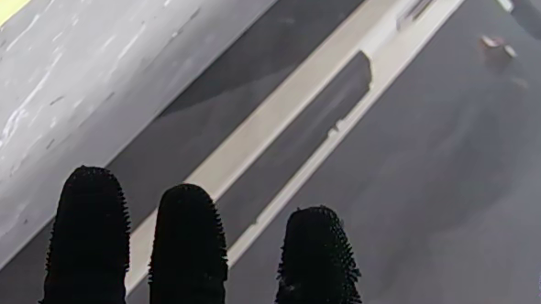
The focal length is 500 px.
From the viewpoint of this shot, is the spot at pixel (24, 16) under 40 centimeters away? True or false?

true

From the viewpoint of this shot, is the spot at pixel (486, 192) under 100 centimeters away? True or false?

true

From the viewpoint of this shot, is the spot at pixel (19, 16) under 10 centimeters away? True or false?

false

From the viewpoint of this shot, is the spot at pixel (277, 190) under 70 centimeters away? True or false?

true

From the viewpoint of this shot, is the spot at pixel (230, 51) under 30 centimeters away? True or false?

false

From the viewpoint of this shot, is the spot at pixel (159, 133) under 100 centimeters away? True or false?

true

